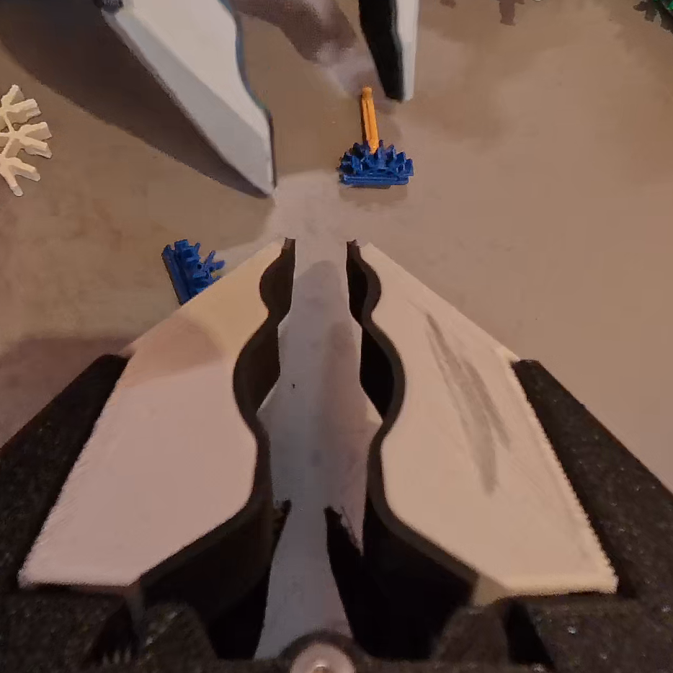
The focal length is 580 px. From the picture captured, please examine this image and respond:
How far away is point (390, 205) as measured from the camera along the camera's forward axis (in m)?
0.183

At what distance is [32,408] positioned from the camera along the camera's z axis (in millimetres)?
149

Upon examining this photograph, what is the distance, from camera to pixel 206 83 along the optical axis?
13.4 cm

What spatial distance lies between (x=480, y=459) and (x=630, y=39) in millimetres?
214

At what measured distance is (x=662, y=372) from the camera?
7.53 inches

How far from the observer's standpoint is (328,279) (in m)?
0.174

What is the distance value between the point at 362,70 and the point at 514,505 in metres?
0.163

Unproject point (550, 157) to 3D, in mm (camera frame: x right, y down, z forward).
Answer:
(74, -63, 200)

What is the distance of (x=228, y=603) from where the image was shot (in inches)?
2.96

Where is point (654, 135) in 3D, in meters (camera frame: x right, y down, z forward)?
(0.117, -0.075, 0.212)

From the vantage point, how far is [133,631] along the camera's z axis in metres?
0.064

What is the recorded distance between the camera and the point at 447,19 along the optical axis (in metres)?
0.203

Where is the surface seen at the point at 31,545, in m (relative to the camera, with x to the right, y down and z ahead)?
(-0.035, 0.024, 0.067)

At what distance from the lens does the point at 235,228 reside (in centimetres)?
17.1
